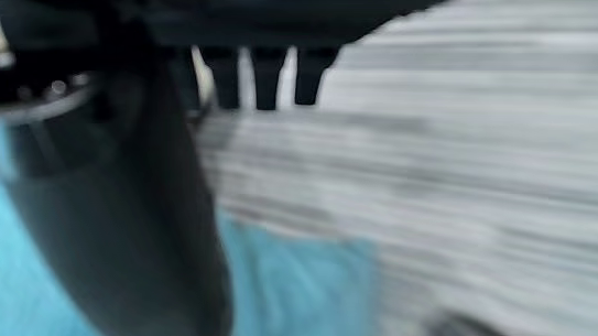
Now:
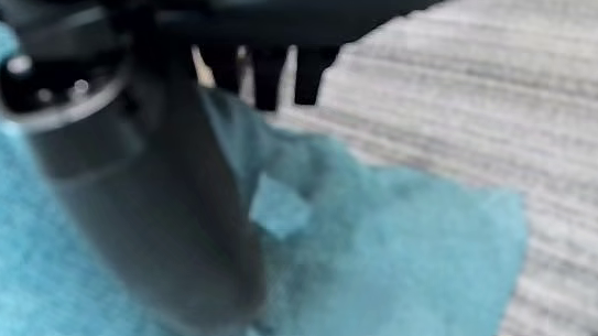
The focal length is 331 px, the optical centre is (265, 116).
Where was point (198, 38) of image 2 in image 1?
on the gripper
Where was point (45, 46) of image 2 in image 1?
on the gripper
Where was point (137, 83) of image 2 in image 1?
on the gripper
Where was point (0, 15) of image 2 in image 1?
on the gripper
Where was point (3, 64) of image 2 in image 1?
on the gripper
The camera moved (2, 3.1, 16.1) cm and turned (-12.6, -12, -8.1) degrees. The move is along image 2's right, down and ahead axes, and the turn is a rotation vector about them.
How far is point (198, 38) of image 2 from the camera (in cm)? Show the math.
Match in image 1: it moves with the camera, so can't triangulate
Depth ≈ 6.8 cm
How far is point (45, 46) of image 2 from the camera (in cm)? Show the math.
Match in image 1: it moves with the camera, so can't triangulate
Depth ≈ 5.6 cm
